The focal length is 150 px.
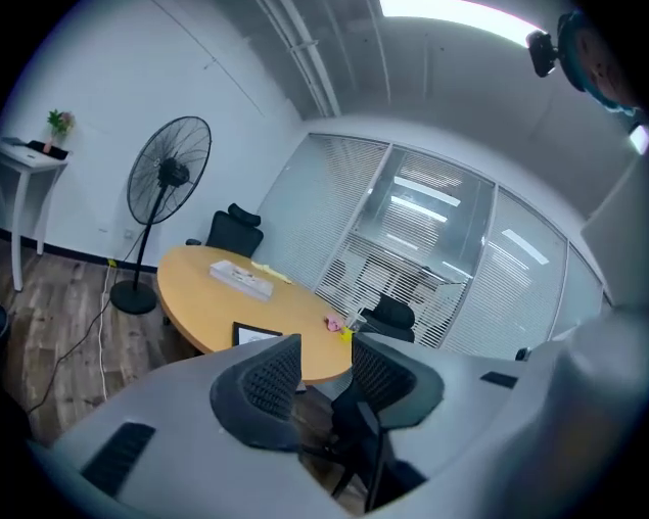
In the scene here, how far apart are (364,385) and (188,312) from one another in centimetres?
43.1

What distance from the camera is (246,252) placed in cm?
142.8

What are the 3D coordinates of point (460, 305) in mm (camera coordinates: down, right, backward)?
(350, 1015, -905)

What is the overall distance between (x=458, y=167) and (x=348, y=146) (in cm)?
115.5

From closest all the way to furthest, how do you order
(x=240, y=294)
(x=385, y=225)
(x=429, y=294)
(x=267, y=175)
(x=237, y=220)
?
(x=240, y=294) → (x=429, y=294) → (x=385, y=225) → (x=237, y=220) → (x=267, y=175)

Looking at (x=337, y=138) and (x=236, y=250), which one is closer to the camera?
(x=236, y=250)

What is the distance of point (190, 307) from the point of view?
32.1 centimetres

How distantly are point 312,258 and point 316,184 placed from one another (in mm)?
796

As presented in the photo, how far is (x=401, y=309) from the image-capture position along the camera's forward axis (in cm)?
94.4

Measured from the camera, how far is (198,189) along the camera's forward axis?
117.6 centimetres

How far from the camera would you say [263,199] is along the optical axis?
174.5 centimetres

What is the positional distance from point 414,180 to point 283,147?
1.58m

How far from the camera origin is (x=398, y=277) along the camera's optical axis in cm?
112.7

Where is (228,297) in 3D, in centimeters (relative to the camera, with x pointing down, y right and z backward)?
(13.4, -33.4, -47.9)

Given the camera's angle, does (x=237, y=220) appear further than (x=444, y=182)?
Yes

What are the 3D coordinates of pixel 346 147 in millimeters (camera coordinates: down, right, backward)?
(-1251, 249, -1488)

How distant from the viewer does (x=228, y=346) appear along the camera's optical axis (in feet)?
0.96

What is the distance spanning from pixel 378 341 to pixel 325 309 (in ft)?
3.08

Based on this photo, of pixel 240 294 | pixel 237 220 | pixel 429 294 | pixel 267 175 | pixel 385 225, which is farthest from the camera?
pixel 267 175

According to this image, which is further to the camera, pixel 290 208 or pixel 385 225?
pixel 290 208

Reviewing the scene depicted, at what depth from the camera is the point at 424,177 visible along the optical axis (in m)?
1.17

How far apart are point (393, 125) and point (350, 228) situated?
1.37 metres

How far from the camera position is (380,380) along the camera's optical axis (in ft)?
0.21
